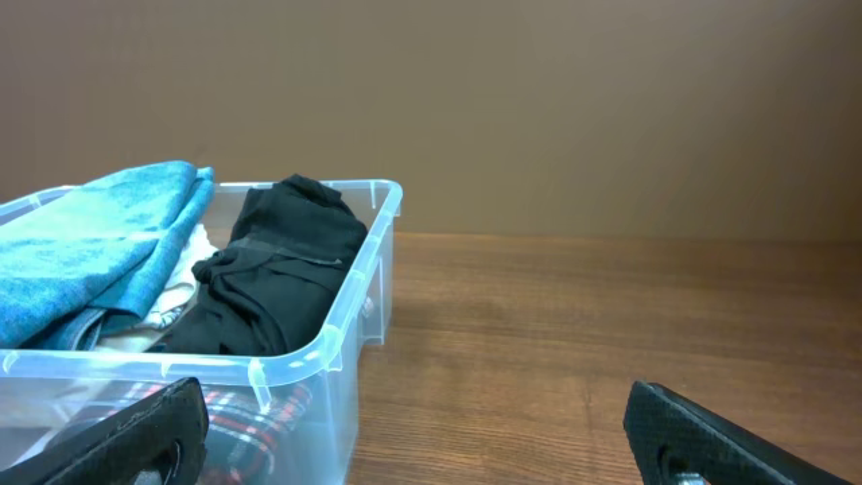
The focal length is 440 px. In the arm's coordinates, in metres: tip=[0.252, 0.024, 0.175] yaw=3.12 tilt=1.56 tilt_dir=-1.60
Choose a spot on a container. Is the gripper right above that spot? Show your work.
Container: at (55, 383)
Going straight down, the gripper lands: below the picture
Gap right in the picture ≈ -0.191 m
Gap up in the picture ≈ 0.097 m
Picture right, in the arm's axes = (cos(yaw), sin(yaw)) = (cos(3.12), sin(3.12)) = (-1.000, 0.022)
Picture up, in the arm's axes = (-sin(yaw), cos(yaw)) = (-0.022, -1.000)
Move = gap right × picture right + gap up × picture up = -0.191 × (-1.000, 0.022) + 0.097 × (-0.022, -1.000) = (0.189, -0.101) m
Goal = tip + move = (0.252, 0.024) + (0.189, -0.101) = (0.441, -0.077) m
Length of the move = √(0.189² + (-0.101)²) = 0.214 m
Lined up (within 0.02 m)? 0.214 ≥ 0.02, so no
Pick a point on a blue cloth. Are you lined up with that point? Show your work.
Blue cloth: at (90, 249)
Going straight down, the gripper lands: below the picture
Gap right in the picture ≈ -0.265 m
Gap up in the picture ≈ 0.229 m
Picture right, in the arm's axes = (cos(yaw), sin(yaw)) = (cos(3.12), sin(3.12)) = (-1.000, 0.022)
Picture up, in the arm's axes = (-sin(yaw), cos(yaw)) = (-0.022, -1.000)
Move = gap right × picture right + gap up × picture up = -0.265 × (-1.000, 0.022) + 0.229 × (-0.022, -1.000) = (0.260, -0.235) m
Goal = tip + move = (0.252, 0.024) + (0.260, -0.235) = (0.512, -0.211) m
Length of the move = √(0.260² + (-0.235)²) = 0.350 m
Lined up (within 0.02 m)? 0.350 ≥ 0.02, so no
